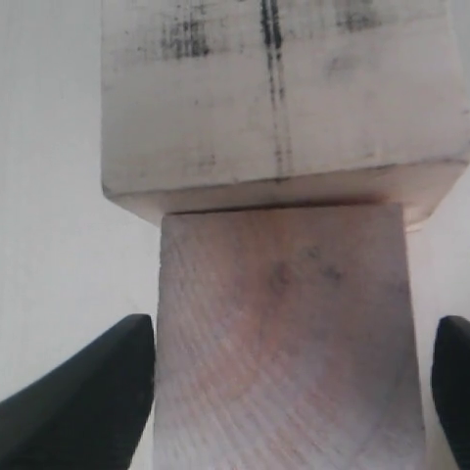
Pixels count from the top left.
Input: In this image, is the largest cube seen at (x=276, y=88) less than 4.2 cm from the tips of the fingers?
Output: no
